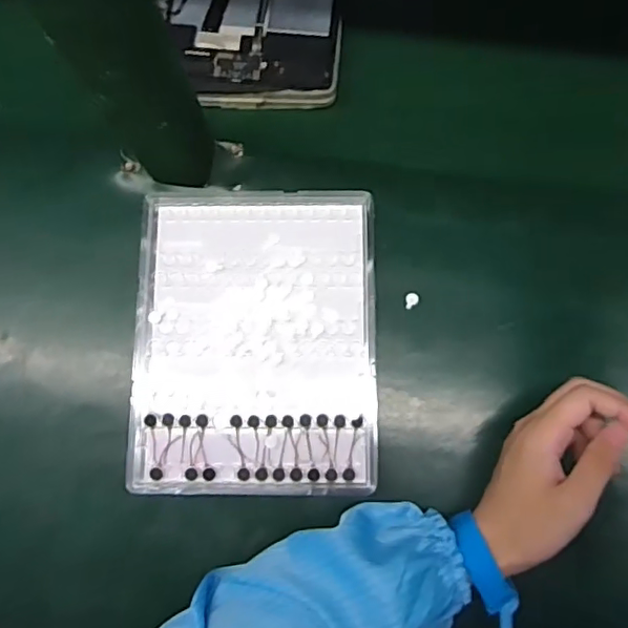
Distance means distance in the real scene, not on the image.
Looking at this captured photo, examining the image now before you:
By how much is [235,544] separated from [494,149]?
383mm

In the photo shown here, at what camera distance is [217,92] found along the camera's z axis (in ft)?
1.57

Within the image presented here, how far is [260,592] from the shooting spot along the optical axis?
1.218 feet

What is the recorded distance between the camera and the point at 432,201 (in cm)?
47.7

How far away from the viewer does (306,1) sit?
0.48 m

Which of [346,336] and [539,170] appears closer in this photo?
[346,336]

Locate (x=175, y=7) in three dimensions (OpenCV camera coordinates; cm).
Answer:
(-11.4, -25.2, 48.4)

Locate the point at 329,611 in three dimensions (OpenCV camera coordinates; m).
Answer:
(0.009, 0.175, 0.345)

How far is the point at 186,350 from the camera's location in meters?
0.42

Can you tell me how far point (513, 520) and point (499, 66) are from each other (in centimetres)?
39.9

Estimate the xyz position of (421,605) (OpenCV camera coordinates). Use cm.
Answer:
(6.2, 16.9, 34.0)

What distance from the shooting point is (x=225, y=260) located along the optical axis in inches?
16.86

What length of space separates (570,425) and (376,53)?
0.36 metres

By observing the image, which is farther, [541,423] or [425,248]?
[425,248]

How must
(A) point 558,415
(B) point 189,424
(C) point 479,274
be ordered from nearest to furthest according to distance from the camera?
(A) point 558,415, (B) point 189,424, (C) point 479,274

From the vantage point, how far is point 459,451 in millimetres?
432

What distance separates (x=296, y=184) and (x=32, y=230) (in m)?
0.21

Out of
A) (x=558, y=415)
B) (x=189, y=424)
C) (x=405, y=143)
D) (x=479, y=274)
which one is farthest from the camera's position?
(x=405, y=143)

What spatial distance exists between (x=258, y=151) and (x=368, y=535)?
11.83 inches

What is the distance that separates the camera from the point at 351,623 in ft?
1.11

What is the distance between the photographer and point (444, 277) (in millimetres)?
454

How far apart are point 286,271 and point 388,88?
0.693ft
